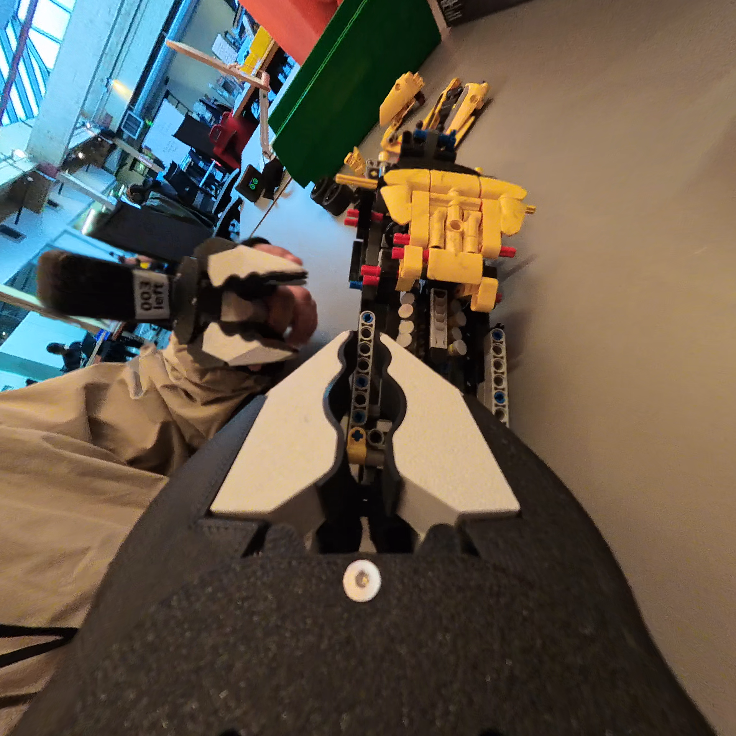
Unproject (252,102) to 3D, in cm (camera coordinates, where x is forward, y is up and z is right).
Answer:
(275.8, 236.8, -103.2)

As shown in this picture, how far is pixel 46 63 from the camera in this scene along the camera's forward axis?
446.1 cm

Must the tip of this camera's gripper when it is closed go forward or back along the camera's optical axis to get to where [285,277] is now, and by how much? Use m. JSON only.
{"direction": "forward", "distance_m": 0.038}

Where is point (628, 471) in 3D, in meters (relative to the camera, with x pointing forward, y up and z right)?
(0.134, -0.045, 0.113)

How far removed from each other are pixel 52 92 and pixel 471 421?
7.62 metres

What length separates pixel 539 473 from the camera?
7.1cm

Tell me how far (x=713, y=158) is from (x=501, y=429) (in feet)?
0.66

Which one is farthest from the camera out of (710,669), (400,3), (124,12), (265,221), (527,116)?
(124,12)

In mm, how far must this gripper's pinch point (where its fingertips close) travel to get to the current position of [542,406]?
103

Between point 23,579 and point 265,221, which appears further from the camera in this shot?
point 265,221

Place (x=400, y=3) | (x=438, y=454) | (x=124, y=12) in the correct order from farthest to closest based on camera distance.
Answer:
(x=124, y=12) > (x=400, y=3) > (x=438, y=454)

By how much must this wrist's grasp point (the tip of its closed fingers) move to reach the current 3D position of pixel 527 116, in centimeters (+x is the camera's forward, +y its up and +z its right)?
(10.9, 19.8, 13.6)

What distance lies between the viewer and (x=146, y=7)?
440.8 centimetres

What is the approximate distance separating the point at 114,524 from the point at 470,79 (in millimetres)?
623

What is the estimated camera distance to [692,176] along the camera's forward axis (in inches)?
6.31

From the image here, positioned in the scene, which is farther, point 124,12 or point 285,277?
point 124,12

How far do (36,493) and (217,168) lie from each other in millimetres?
5871

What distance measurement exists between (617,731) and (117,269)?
31.4 centimetres

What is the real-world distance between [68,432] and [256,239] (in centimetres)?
31.3

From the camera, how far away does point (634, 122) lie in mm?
193

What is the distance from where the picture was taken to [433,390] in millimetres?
97

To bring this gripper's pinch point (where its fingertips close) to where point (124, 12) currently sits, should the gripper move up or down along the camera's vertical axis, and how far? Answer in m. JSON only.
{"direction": "up", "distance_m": 4.977}

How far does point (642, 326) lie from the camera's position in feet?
0.49

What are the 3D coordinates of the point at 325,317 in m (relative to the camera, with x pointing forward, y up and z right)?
(0.368, 0.060, -0.051)

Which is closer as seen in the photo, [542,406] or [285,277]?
[542,406]

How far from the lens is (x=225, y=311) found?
256 mm

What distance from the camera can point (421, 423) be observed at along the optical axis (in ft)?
0.28
